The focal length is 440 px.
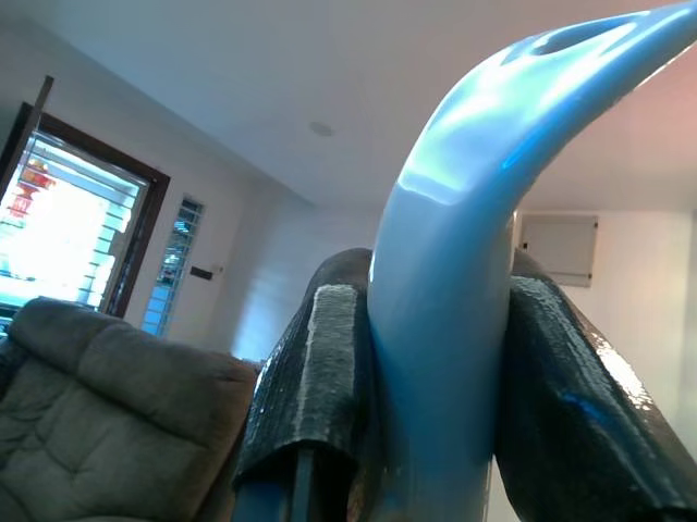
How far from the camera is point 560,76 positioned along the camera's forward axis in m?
0.062

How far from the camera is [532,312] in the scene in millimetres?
64

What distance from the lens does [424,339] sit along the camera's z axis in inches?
2.36

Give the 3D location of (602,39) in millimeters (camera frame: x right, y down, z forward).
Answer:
(36, -30, 63)

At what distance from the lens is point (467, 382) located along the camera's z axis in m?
0.062

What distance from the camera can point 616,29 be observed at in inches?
2.45

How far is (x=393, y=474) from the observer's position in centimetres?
6.8

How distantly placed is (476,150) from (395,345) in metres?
0.029

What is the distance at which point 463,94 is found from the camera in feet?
0.227

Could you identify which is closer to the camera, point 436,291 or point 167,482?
point 436,291

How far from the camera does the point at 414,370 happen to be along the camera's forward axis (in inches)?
2.42

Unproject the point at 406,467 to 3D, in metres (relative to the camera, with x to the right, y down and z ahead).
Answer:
(0.009, 0.033, 0.067)

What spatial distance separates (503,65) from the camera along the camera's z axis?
6.9 centimetres

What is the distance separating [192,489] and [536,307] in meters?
0.928

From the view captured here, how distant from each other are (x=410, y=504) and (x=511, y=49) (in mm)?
76

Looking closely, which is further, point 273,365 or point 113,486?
point 113,486

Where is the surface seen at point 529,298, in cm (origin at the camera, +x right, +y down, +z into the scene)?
(2.7, 0.7, 6.5)
